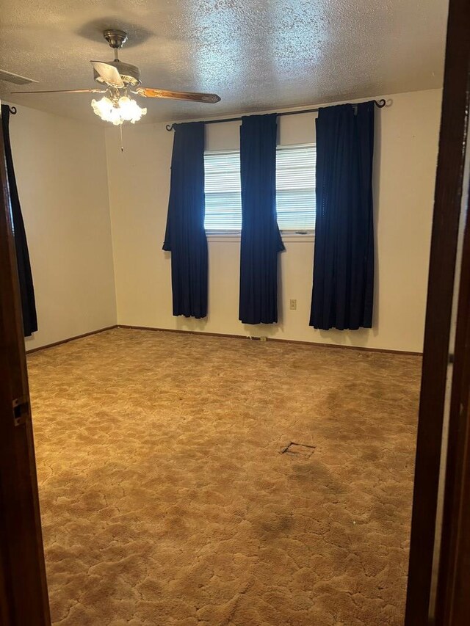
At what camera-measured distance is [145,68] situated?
3365 millimetres

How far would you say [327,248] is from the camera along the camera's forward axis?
4.34 m

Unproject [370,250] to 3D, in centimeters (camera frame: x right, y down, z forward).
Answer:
(131, -60, 426)

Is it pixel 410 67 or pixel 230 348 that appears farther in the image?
pixel 230 348

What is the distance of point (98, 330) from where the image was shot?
216 inches

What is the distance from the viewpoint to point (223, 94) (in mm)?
3984

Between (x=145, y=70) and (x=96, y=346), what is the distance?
2813 mm

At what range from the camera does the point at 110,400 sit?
334 cm

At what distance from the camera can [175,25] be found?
2623 mm

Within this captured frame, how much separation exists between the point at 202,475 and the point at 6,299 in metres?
1.79

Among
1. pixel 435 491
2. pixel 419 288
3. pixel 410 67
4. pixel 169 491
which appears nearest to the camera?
pixel 435 491

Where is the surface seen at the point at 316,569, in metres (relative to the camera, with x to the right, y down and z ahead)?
(0.30, 0.96, 1.65)

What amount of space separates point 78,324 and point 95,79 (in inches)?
124

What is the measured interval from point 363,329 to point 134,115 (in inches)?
117

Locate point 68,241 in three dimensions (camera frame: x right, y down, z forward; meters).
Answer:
(-1.88, -0.81, 4.98)

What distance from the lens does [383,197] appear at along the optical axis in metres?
4.25

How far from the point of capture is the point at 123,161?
5.38m

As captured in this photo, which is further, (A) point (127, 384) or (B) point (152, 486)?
(A) point (127, 384)

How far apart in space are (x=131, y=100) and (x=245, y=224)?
207 centimetres

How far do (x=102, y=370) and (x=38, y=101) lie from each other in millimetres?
2595

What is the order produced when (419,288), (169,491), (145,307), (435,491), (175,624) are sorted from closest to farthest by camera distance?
(435,491), (175,624), (169,491), (419,288), (145,307)

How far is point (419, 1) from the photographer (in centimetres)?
233

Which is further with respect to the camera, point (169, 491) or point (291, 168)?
point (291, 168)
